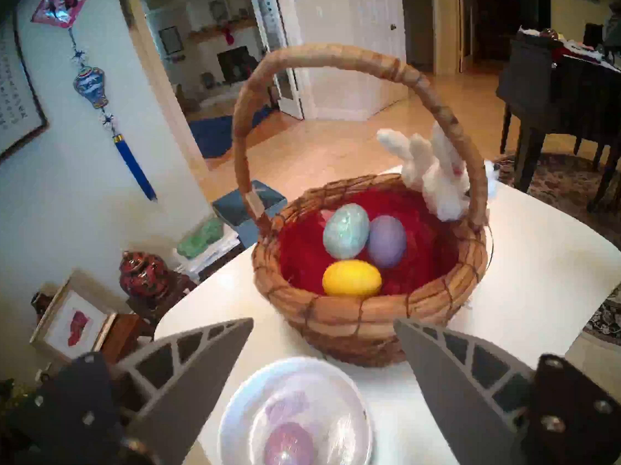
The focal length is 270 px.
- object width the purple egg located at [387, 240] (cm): 3.7
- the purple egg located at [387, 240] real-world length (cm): 5.2
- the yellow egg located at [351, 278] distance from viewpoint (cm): 23.1
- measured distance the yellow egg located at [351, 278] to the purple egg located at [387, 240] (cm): 5.0
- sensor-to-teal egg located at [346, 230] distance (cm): 23.7
